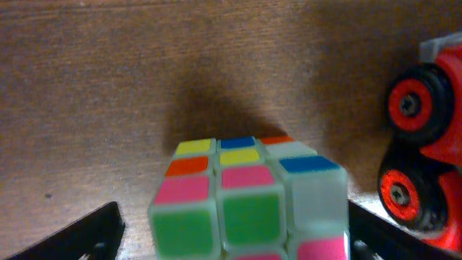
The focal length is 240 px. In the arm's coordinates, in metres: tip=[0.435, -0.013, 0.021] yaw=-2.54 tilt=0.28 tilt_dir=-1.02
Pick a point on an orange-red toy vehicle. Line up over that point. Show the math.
Orange-red toy vehicle: pixel (419, 176)
Where the gripper would land: (229, 184)
Offset right in the image: about 0.079 m
Offset up in the image: about 0.015 m
Image right, in the arm's axes = (cos(yaw), sin(yaw)) = (cos(-2.54), sin(-2.54)) = (-0.824, -0.566)
Image up, in the arm's axes = (-sin(yaw), cos(yaw)) = (0.566, -0.824)
Move = offset right * image right + offset up * image up = 0.079 * (-0.824, -0.566) + 0.015 * (0.566, -0.824) = (-0.057, -0.057) m
New position = tip + move = (0.435, -0.013) + (-0.057, -0.057) = (0.378, -0.070) m
Length of the move = sqrt((-0.057)^2 + (-0.057)^2) = 0.081 m
Lined up already (within 0.02 m)? 0.081 >= 0.02, so no
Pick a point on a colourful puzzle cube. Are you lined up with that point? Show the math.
Colourful puzzle cube: pixel (250, 198)
Where the gripper would land: (229, 184)
Offset right in the image: about 0.006 m
Offset up in the image: about 0.020 m, after correcting for the viewing angle (in raw pixels, the point is below the landing spot)
Image right, in the arm's axes = (cos(yaw), sin(yaw)) = (cos(-2.54), sin(-2.54)) = (-0.824, -0.566)
Image up, in the arm's axes = (-sin(yaw), cos(yaw)) = (0.566, -0.824)
Move = offset right * image right + offset up * image up = 0.006 * (-0.824, -0.566) + 0.020 * (0.566, -0.824) = (0.006, -0.020) m
New position = tip + move = (0.435, -0.013) + (0.006, -0.020) = (0.441, -0.033) m
Length of the move = sqrt(0.006^2 + (-0.020)^2) = 0.021 m
Lined up (within 0.02 m)? 0.021 >= 0.02, so no
